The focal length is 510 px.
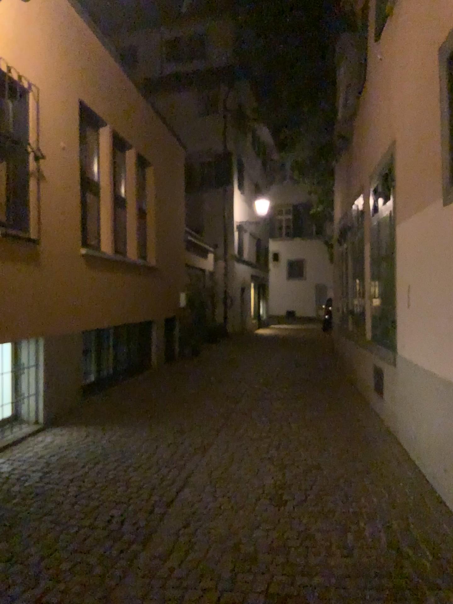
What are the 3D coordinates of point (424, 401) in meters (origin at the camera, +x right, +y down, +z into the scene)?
(1.65, 0.88, 4.20)

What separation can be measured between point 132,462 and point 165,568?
5.69 feet

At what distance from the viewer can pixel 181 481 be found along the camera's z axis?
409cm

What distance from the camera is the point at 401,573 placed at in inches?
106

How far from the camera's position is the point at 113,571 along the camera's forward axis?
283 centimetres

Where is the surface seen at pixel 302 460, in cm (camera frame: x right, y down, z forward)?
(68, 146, 449)

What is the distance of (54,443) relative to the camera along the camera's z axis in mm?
4902

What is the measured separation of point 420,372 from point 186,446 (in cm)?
229

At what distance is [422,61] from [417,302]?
1.93m

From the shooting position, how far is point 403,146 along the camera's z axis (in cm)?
436

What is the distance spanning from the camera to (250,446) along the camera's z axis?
195 inches

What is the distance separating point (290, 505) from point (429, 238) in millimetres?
2348

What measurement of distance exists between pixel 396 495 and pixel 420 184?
245 centimetres

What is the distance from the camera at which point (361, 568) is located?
277cm

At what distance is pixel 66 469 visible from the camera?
428cm

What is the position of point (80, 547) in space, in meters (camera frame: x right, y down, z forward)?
(-0.88, 1.53, 3.08)

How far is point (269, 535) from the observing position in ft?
10.4
